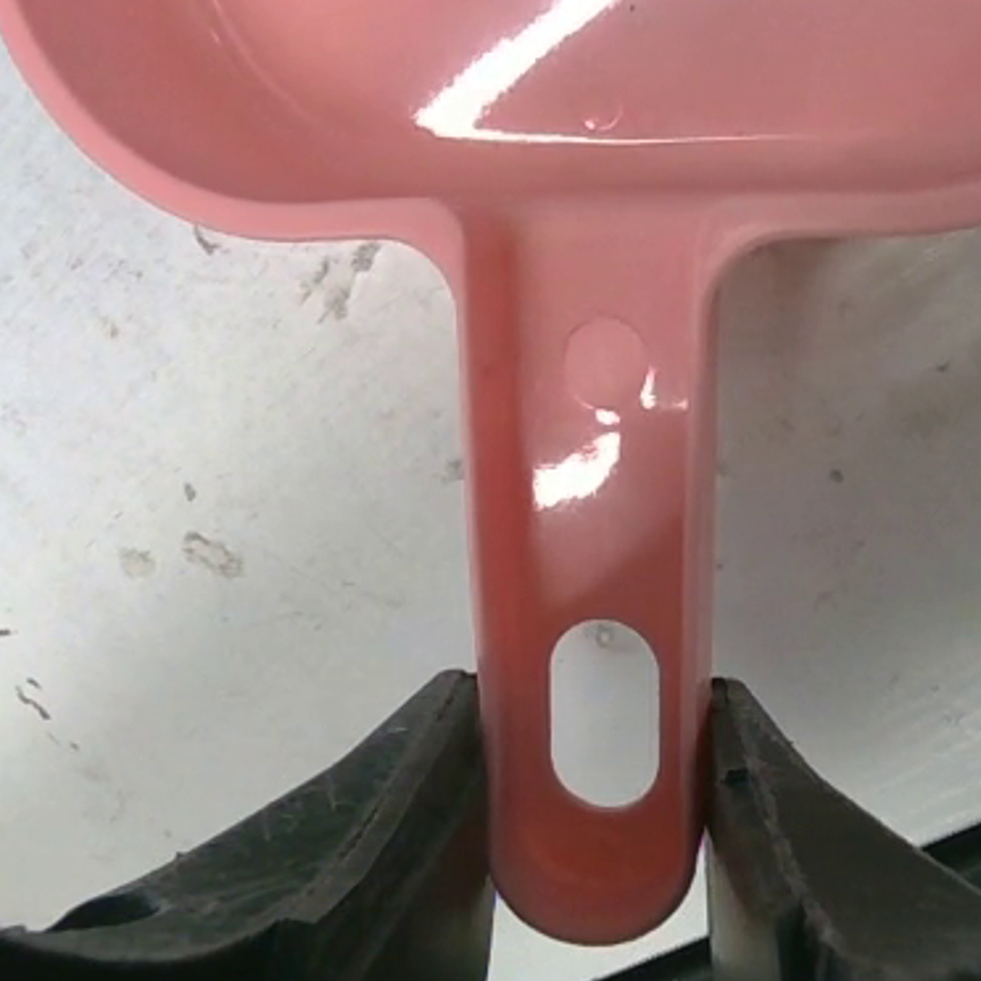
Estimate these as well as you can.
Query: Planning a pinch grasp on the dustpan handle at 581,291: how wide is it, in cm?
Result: The dustpan handle at 581,291: about 2.6 cm.
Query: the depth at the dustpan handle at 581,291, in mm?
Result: 118 mm from the camera.
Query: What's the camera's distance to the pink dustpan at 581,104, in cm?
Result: About 14.2 cm from the camera.
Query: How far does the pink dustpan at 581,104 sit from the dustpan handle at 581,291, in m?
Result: Roughly 0.038 m in a straight line.
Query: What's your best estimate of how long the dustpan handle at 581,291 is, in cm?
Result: Roughly 8.1 cm.
